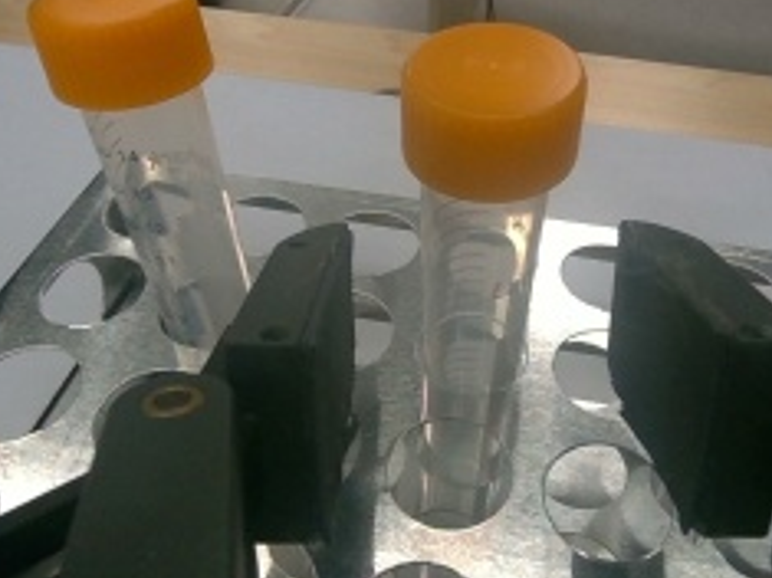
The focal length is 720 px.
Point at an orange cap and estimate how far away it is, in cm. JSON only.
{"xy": [116, 27], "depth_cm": 8.4}
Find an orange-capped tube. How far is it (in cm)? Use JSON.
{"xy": [494, 90], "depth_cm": 7.6}
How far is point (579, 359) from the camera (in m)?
0.121
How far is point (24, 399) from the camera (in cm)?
19.8
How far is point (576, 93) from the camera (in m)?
0.078
